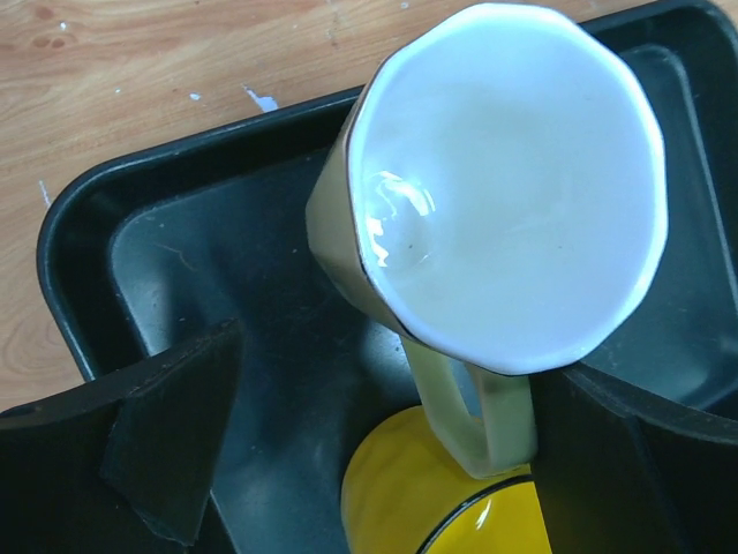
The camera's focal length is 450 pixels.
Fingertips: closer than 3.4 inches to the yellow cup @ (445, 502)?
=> yes
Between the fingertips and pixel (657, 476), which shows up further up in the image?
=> The fingertips are further up in the image.
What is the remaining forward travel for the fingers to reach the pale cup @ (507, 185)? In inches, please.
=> Estimated 0.7 inches.
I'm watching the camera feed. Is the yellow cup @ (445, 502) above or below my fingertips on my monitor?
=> In the picture, the yellow cup @ (445, 502) is below the fingertips.
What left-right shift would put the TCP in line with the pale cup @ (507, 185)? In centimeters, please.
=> About 3.6 centimeters to the right.
